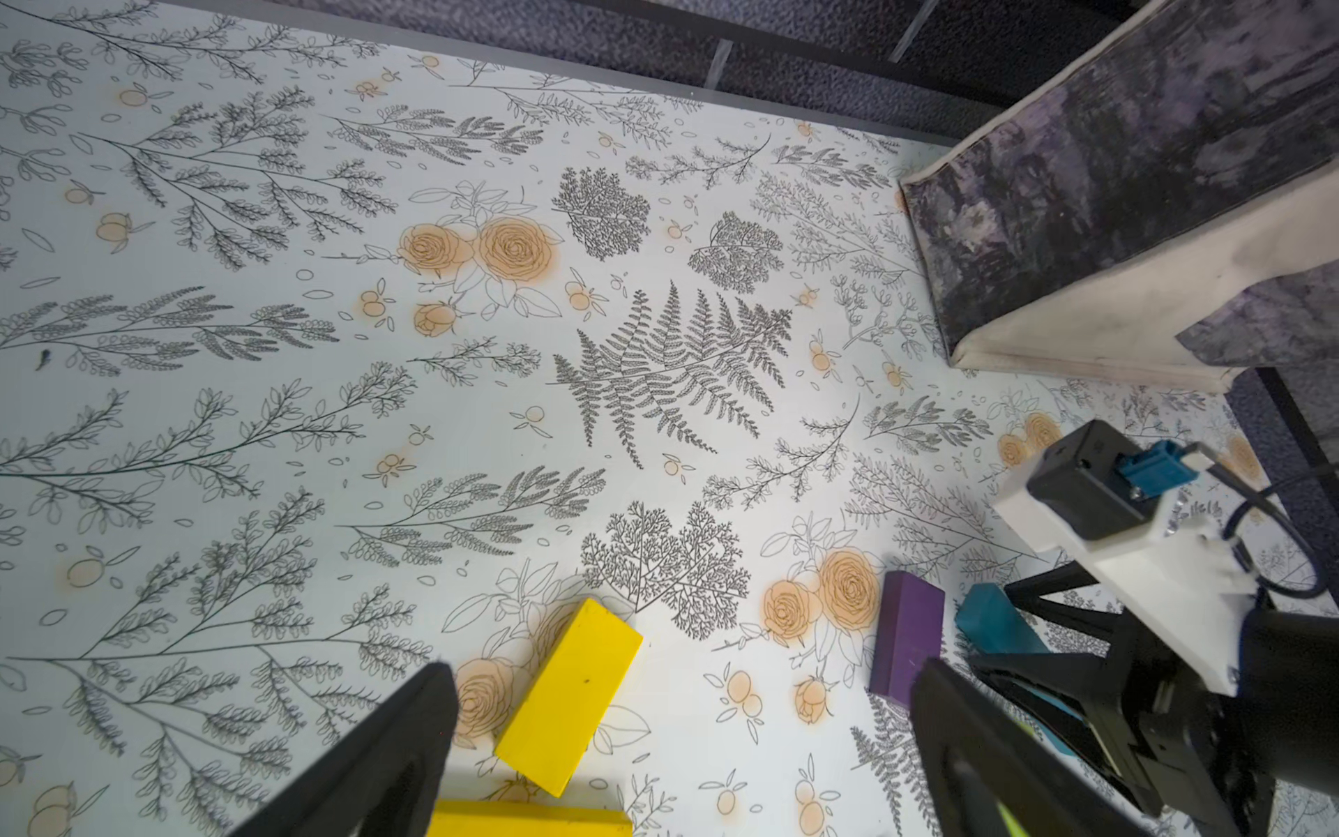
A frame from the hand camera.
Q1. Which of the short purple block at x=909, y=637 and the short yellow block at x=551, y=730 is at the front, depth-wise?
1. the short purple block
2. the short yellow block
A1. 2

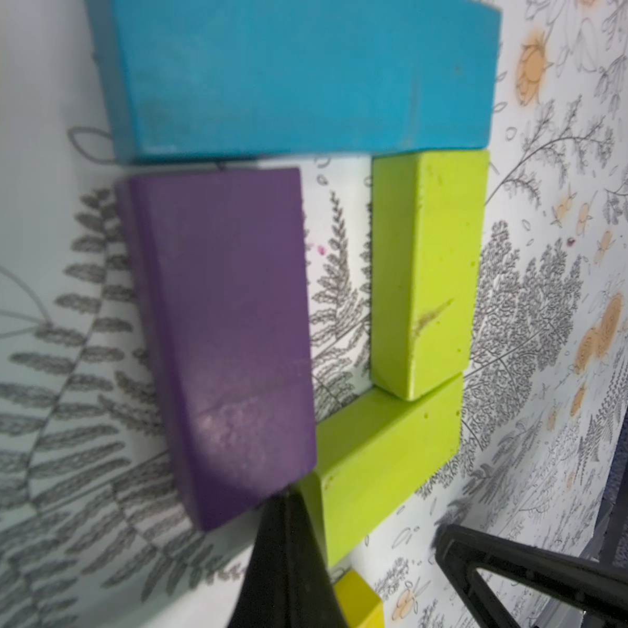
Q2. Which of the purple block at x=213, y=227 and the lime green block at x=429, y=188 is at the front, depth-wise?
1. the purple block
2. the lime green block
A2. 1

